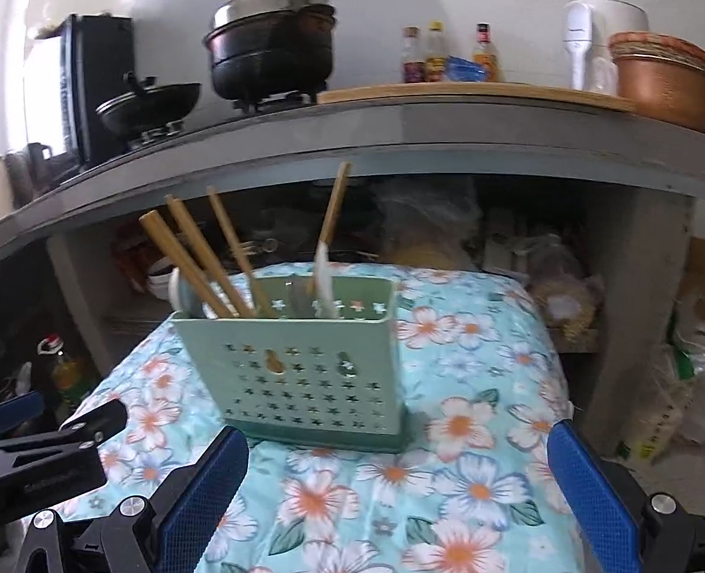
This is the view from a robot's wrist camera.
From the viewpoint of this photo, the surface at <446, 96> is 43.6 centimeters away.
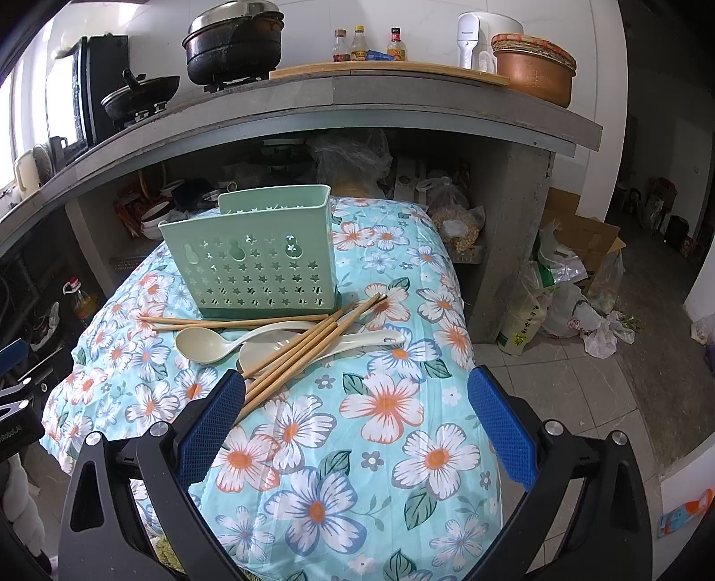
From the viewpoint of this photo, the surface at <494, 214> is 59.5 centimeters away.
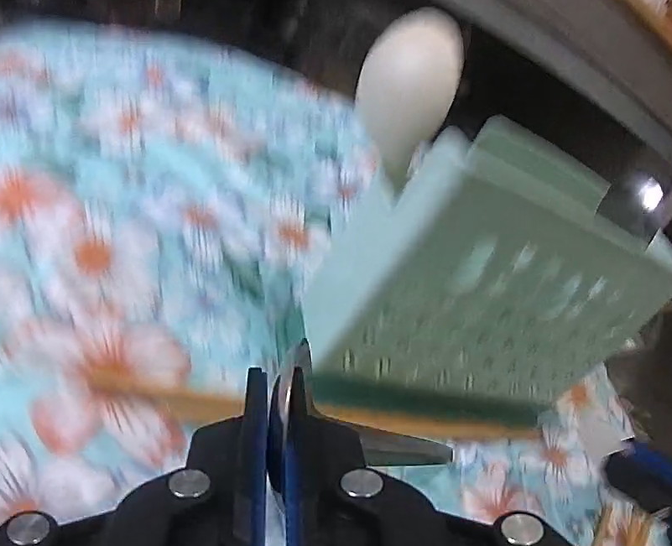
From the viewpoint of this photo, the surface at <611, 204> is 22.9 centimeters away.
